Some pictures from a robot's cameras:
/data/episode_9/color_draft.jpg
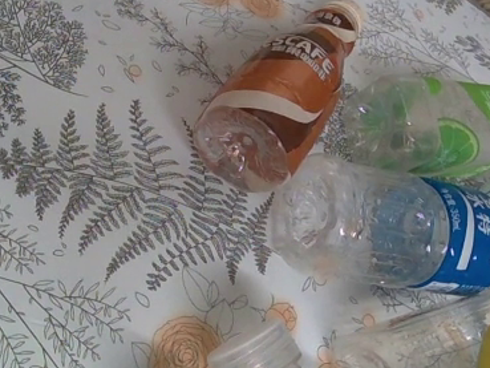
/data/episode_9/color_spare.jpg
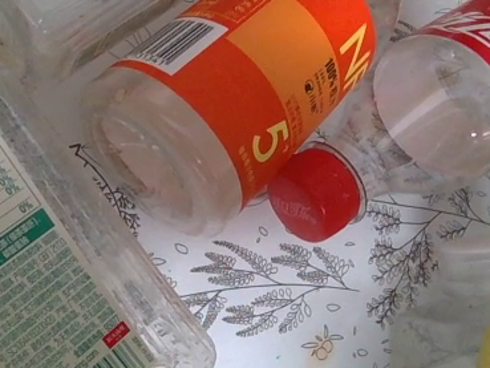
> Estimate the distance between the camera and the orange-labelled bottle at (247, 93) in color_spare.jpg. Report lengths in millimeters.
137 mm.
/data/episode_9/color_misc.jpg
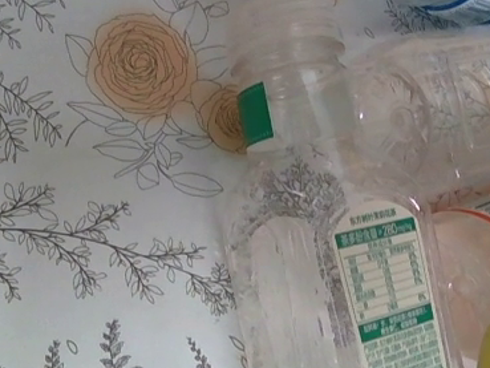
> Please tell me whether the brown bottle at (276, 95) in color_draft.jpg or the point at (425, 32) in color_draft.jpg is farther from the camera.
The point at (425, 32) in color_draft.jpg.
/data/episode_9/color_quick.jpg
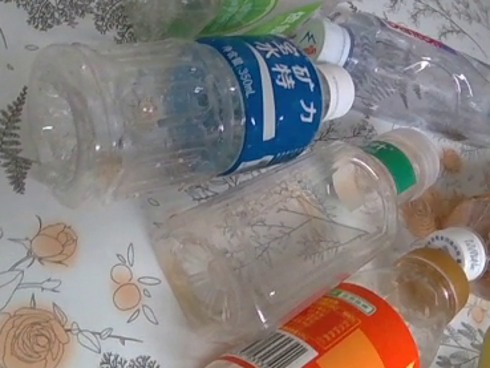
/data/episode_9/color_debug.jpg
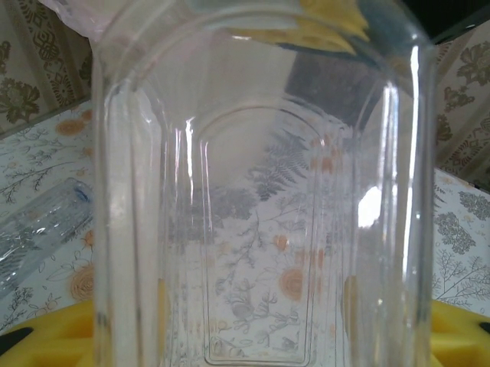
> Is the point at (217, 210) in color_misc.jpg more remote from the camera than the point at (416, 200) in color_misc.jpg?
Yep.
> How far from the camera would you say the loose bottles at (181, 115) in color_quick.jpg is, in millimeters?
196 mm.
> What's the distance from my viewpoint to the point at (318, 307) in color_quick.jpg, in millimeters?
228 mm.
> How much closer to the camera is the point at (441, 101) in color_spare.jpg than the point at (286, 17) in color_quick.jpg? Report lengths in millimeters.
79 mm.
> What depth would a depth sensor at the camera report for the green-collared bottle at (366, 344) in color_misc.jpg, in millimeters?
146 mm.
